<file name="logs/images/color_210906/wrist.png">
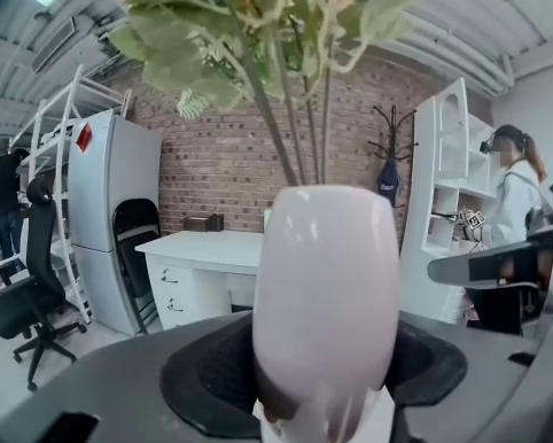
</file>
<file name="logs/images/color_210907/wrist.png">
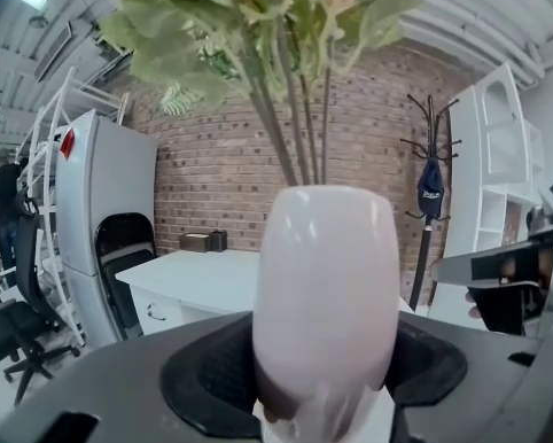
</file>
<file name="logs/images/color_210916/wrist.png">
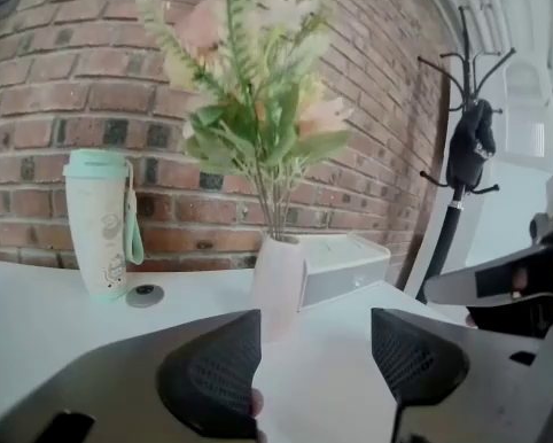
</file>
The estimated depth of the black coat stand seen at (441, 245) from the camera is 0.402 meters.
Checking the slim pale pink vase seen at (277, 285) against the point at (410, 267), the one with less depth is the slim pale pink vase seen at (277, 285).
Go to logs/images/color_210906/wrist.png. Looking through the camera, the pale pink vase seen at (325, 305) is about 0.052 meters away.
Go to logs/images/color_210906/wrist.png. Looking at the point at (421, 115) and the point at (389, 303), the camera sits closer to the point at (389, 303).
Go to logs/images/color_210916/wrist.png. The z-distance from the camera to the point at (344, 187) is 0.451 meters.
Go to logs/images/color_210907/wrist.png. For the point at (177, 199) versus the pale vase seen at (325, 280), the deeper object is the point at (177, 199).
